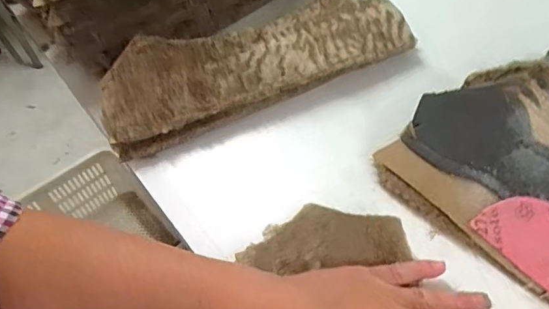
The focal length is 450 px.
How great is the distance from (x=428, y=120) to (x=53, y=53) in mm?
466

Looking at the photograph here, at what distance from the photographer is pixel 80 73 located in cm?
55.2

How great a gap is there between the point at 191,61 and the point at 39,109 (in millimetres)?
1322

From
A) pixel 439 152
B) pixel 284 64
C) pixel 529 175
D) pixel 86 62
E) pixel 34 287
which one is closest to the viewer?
pixel 34 287

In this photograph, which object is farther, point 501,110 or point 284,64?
point 284,64

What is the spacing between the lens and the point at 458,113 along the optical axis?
0.40 m

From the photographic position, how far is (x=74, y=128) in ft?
5.09

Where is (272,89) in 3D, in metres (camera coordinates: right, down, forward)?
(-0.001, -0.068, 0.481)

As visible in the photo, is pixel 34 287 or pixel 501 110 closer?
pixel 34 287

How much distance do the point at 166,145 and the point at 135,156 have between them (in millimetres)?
32

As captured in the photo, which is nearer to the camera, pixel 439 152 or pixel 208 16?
pixel 439 152

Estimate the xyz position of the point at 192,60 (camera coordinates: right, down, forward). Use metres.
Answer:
(-0.088, -0.102, 0.506)

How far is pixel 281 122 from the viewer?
485mm

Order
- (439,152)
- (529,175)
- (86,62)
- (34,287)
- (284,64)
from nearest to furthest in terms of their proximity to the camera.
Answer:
1. (34,287)
2. (529,175)
3. (439,152)
4. (284,64)
5. (86,62)

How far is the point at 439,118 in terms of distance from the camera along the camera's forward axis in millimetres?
410

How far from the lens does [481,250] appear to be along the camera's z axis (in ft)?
1.16

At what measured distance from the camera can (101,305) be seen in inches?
11.47

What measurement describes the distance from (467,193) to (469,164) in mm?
26

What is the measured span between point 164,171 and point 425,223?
0.841ft

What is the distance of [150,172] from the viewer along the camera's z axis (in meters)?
0.46

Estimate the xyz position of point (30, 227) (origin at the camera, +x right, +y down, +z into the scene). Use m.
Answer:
(-0.161, 0.049, 0.307)

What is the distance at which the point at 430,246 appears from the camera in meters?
0.37

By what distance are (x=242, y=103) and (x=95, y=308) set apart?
24.6 centimetres
